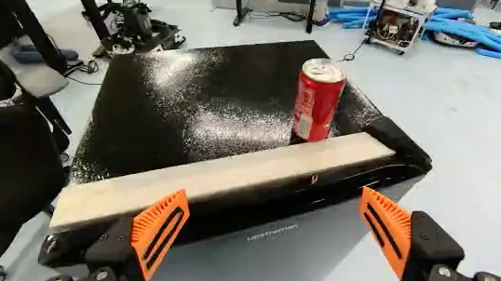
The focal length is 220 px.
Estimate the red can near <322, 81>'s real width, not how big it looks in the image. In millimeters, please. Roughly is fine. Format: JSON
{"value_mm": 54}
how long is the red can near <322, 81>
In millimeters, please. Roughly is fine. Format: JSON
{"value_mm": 109}
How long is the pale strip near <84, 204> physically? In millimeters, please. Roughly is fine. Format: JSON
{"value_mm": 413}
